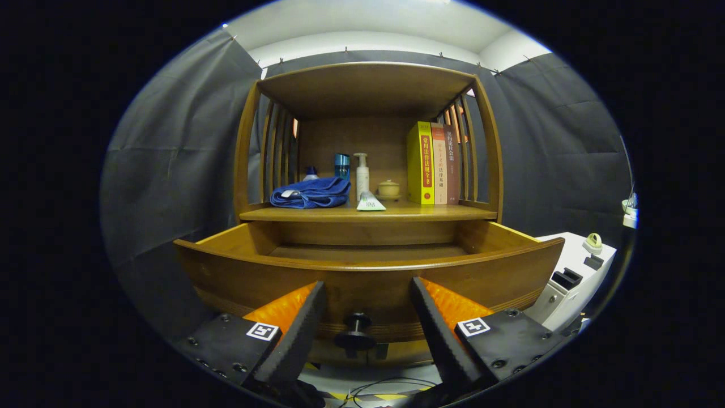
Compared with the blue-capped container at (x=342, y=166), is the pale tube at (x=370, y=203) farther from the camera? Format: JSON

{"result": false}

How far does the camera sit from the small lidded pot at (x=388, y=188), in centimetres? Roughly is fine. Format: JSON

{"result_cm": 58}

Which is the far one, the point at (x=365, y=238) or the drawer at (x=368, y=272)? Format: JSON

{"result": "point at (x=365, y=238)"}

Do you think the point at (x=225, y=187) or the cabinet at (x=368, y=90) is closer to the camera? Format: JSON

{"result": "cabinet at (x=368, y=90)"}

